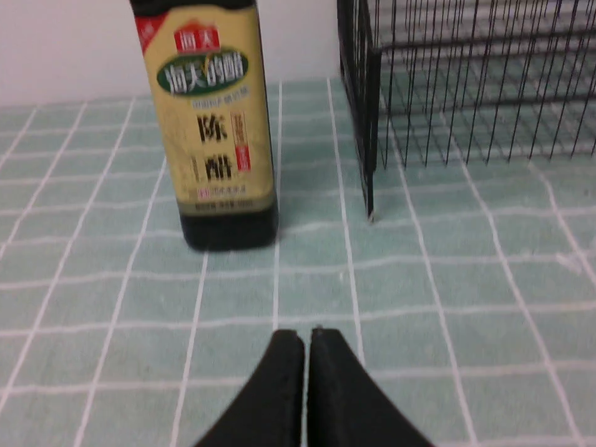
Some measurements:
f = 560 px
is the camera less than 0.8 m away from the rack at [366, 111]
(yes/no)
yes
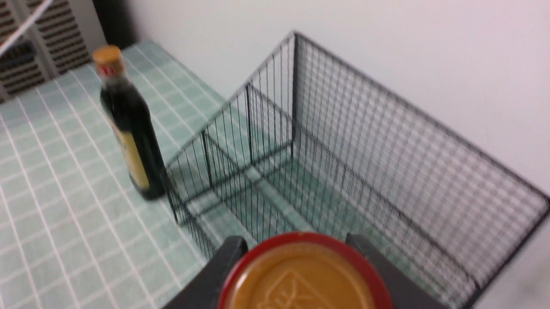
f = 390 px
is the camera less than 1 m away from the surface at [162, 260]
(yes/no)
yes
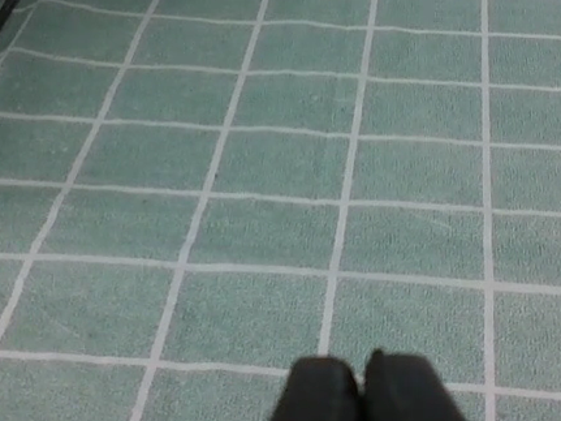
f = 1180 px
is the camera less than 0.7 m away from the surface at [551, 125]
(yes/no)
yes
